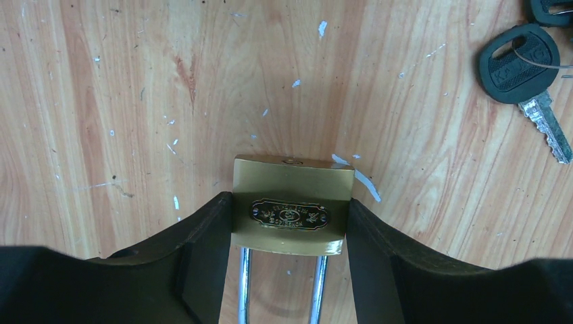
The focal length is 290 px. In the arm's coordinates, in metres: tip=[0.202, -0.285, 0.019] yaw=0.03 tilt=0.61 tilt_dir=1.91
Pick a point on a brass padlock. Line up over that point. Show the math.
Brass padlock: at (292, 185)
Spot straight below the gripper: (290, 201)
Gap right in the image ≈ 0.003 m
Gap up in the image ≈ 0.012 m
Image right, in the arm's axes = (cos(yaw), sin(yaw)) = (cos(0.03), sin(0.03)) = (1.000, 0.030)
Image up, in the arm's axes = (-sin(yaw), cos(yaw)) = (-0.030, 1.000)
Move = gap right · image right + gap up · image up = 0.003 · (1.000, 0.030) + 0.012 · (-0.030, 1.000) = (0.003, 0.012) m
Target = tip + move = (0.202, -0.285) + (0.003, 0.012) = (0.205, -0.273) m
Distance to move = √(0.003² + 0.012²) = 0.012 m
Already lined up (within 0.02 m)? 0.012 < 0.02, so yes
